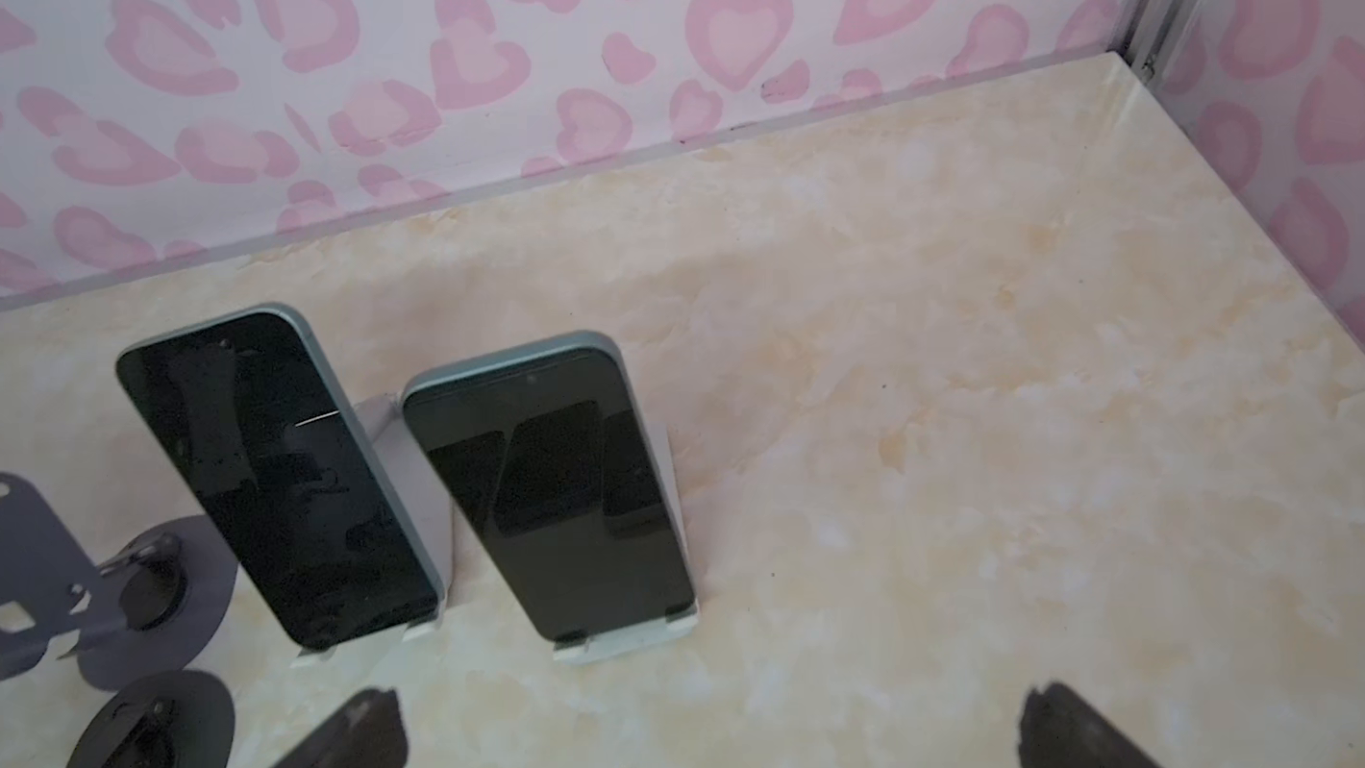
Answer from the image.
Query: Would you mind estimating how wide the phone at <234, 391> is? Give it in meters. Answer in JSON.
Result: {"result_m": 0.07}
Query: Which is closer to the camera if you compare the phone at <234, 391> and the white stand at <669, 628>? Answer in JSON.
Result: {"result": "phone"}
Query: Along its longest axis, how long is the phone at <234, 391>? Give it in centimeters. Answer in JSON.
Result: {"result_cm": 14}
